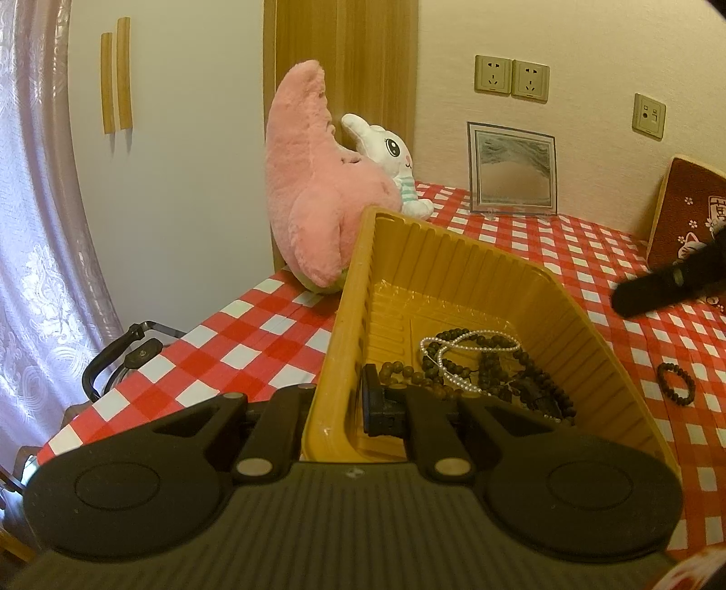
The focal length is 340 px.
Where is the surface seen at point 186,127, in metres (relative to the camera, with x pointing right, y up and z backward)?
(-0.239, 0.229, -0.400)

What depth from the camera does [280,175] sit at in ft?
1.02

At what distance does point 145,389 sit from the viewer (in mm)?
227

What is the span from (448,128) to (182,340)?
0.71 metres

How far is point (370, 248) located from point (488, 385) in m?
0.13

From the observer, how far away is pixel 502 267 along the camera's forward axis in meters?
0.30

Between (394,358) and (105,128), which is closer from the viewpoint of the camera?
(394,358)

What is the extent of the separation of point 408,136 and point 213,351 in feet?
2.09

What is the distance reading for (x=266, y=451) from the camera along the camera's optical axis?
0.211 ft

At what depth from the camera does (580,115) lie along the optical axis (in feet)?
1.78

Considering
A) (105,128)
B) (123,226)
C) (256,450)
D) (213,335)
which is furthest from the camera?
(123,226)

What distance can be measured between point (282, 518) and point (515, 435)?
0.197 ft

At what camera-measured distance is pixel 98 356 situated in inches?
14.32

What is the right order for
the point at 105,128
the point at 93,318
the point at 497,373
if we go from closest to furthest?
the point at 497,373 → the point at 105,128 → the point at 93,318

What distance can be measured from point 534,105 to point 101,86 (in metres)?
0.89

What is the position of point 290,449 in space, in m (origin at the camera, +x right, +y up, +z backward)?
(-0.014, -0.035, -0.067)

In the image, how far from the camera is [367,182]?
313mm

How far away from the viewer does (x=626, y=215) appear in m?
0.58

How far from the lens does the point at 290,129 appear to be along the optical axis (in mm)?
297

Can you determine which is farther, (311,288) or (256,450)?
(311,288)

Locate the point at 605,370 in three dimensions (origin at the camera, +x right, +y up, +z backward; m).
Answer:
(0.176, -0.057, -0.184)

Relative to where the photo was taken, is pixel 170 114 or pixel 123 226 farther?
pixel 123 226

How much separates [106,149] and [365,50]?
560 millimetres
